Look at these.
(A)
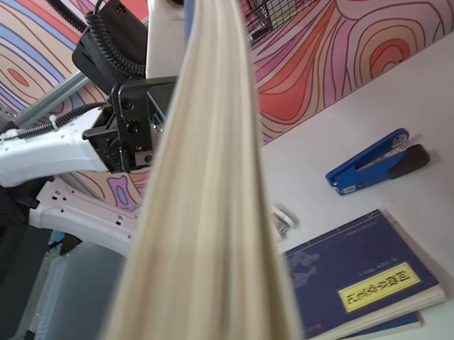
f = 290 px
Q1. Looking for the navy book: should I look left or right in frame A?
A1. right

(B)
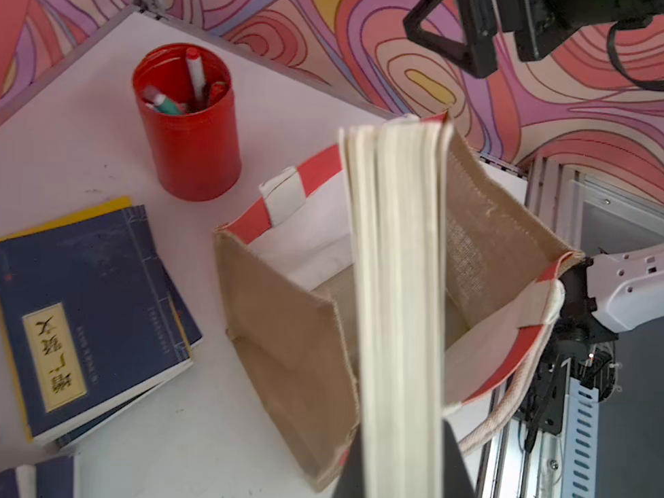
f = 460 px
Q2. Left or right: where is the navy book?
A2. left

